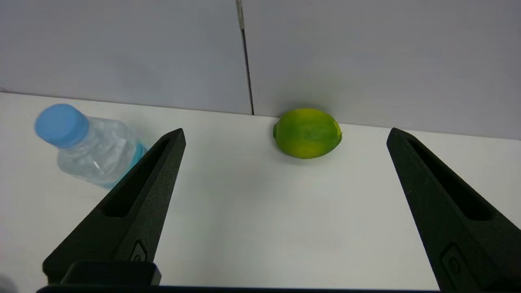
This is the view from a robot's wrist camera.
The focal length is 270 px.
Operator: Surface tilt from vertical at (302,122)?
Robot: 86°.
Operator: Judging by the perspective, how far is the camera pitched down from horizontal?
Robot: 65°.
